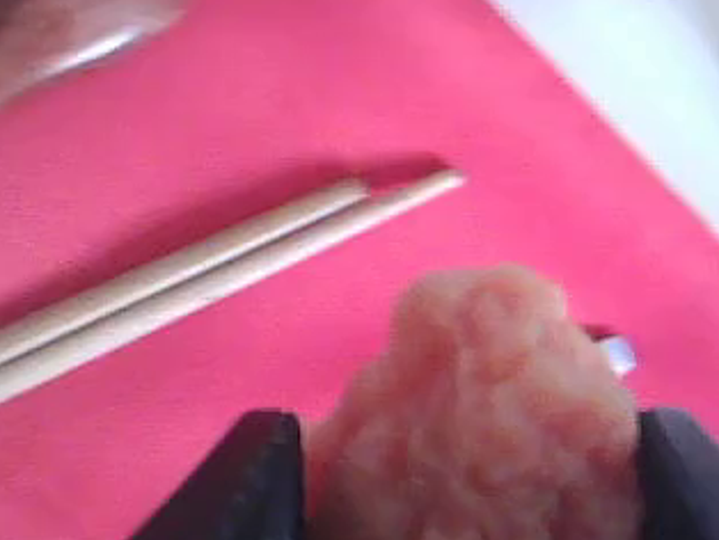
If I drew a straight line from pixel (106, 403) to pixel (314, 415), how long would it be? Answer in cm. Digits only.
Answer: 4
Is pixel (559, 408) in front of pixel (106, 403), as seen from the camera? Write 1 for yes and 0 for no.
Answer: 1
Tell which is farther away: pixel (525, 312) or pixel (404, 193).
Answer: pixel (404, 193)
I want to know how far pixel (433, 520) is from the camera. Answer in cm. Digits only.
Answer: 11
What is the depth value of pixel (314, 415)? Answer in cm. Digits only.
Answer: 26
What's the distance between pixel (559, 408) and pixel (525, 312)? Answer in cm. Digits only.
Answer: 1
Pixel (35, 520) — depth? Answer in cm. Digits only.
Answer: 24
